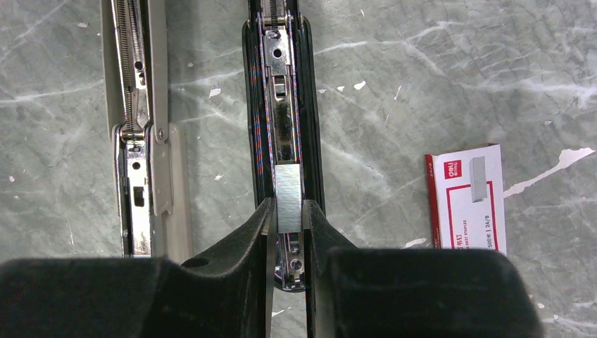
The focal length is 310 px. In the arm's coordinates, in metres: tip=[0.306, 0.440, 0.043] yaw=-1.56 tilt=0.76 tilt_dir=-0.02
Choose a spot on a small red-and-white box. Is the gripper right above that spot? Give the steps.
Small red-and-white box: pixel (465, 183)
Spot straight below the gripper: (292, 205)
Offset right in the image ≈ 0.098 m
Offset up in the image ≈ 0.007 m
Image right, in the arm's axes = (cos(yaw), sin(yaw)) = (cos(-1.56), sin(-1.56)) = (0.011, -1.000)
Image up, in the arm's axes = (-sin(yaw), cos(yaw)) = (1.000, 0.011)
Move = offset right × image right + offset up × image up = 0.098 × (0.011, -1.000) + 0.007 × (1.000, 0.011) = (0.008, -0.098) m
New position = tip + move = (0.306, 0.440) + (0.008, -0.098) = (0.314, 0.342) m
Length of the move = √(0.008² + (-0.098)²) = 0.098 m
Lined up (within 0.02 m)? 0.098 ≥ 0.02, so no
